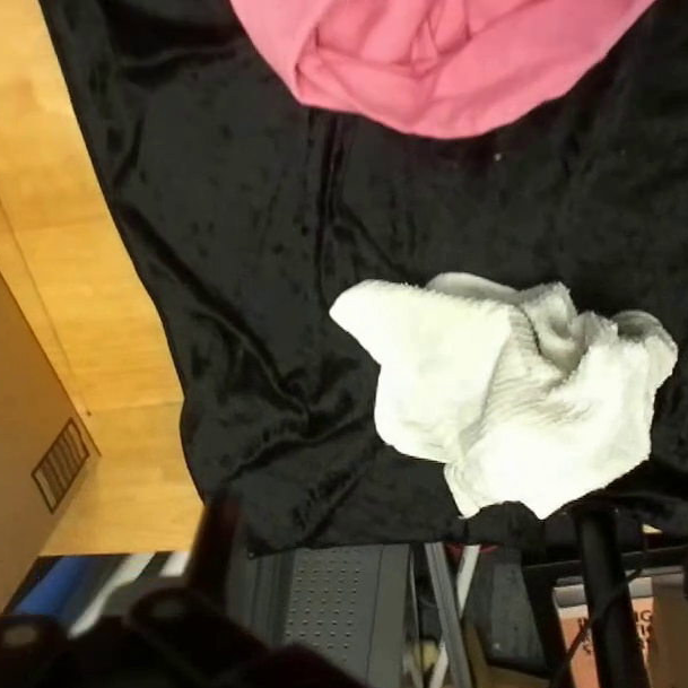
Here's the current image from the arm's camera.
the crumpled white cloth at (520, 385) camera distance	515 mm
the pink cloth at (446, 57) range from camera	453 mm
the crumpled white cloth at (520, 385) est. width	186 mm
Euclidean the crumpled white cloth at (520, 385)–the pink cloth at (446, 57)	197 mm
